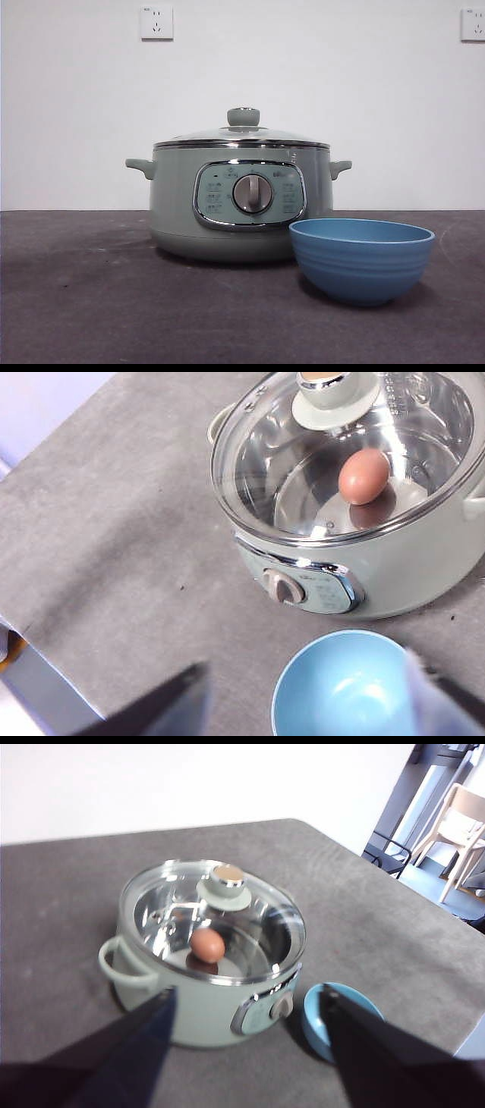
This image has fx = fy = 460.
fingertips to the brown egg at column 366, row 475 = 12 in.
